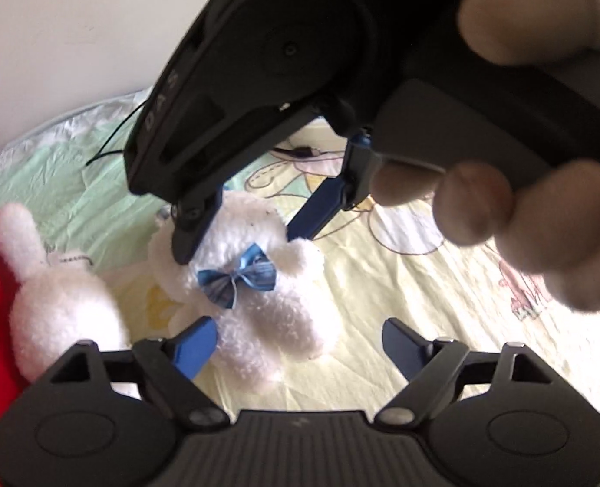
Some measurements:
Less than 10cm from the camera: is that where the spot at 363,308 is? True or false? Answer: false
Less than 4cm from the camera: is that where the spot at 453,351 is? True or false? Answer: false
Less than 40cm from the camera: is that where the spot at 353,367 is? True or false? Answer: true
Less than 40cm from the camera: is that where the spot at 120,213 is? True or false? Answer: true
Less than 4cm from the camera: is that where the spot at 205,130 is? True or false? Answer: false
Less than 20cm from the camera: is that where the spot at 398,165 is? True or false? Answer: true
